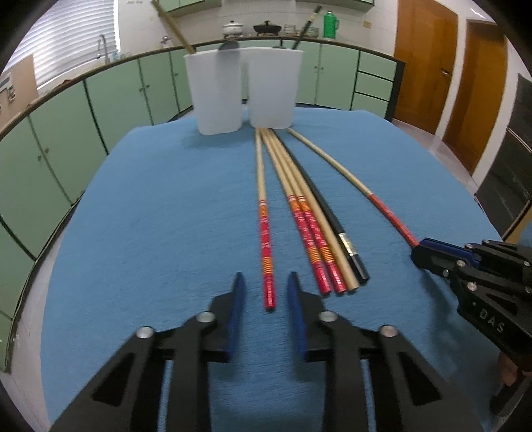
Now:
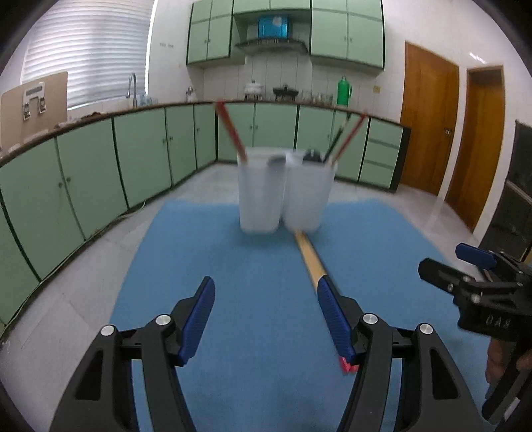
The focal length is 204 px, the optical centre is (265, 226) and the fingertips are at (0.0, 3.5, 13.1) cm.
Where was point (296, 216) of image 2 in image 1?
[259, 112]
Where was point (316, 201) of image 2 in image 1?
[280, 92]
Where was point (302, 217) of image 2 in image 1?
[267, 112]
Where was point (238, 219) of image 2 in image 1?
[197, 125]
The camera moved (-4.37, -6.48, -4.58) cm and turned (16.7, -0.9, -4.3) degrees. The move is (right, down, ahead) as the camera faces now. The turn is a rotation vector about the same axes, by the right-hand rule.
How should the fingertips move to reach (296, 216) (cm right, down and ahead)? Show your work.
Same point in image 1: (259, 112)
Lens distortion: too large to triangulate
Estimated depth ≈ 33.3 cm
Right of the camera ≈ 4.9 cm
Down from the camera ≈ -1.5 cm
From the fingertips = (right, down, depth) - fingertips = (4.9, -1.5, 33.3) - (0.0, 3.5, 13.1) = (4.9, -5.0, 20.2) cm
Is that point where the fingertips would close? no
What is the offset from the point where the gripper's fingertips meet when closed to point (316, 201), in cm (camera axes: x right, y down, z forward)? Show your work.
Same point in image 1: (280, 92)
Lens distortion: too large to triangulate
Estimated depth ≈ 31.5 cm
Right of the camera = (x - centre x) × depth / focal length = (316 - 265) × 31.5 / 204 = 7.9 cm
Down from the camera = (y - centre y) × depth / focal length = (201 - 226) × 31.5 / 204 = -3.9 cm
From the fingertips = (right, down, depth) - fingertips = (7.9, -3.9, 31.5) - (0.0, 3.5, 13.1) = (7.9, -7.4, 18.4) cm
Is that point where the fingertips would close? no
